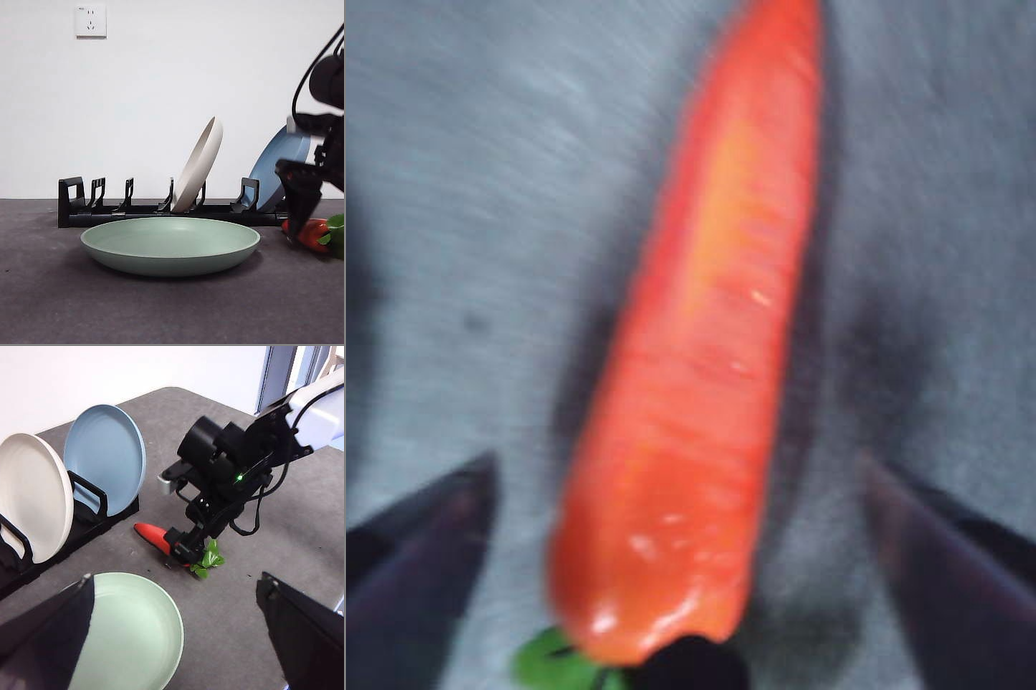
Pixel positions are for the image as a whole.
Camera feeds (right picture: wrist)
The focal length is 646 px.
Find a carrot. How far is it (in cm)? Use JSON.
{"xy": [692, 373], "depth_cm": 11.7}
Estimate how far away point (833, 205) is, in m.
0.144
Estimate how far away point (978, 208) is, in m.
0.140
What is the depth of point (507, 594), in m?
0.151
